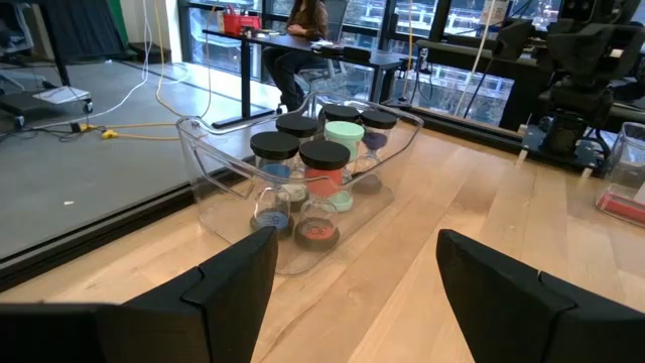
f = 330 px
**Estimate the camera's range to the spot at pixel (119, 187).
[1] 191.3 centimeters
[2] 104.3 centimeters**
1

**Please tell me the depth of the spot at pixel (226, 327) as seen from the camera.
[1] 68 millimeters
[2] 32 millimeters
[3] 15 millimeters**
1

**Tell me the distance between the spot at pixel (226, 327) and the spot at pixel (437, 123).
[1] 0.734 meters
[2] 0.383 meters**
1

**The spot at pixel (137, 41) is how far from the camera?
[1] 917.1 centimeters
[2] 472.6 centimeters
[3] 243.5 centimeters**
2

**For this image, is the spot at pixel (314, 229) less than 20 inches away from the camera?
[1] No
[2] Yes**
2

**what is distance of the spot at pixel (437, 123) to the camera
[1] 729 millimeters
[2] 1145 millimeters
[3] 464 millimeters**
1

